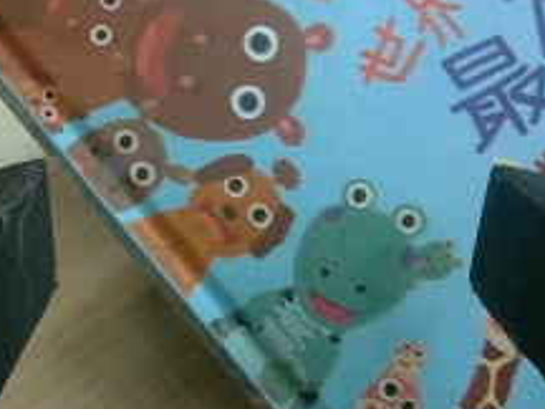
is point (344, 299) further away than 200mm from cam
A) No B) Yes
A

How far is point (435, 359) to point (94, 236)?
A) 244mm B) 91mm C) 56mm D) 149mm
D

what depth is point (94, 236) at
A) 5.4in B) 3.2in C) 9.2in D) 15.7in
C

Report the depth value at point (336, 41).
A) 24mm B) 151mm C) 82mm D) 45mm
B

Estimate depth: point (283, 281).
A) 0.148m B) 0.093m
A

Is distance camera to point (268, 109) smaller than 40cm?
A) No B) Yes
B

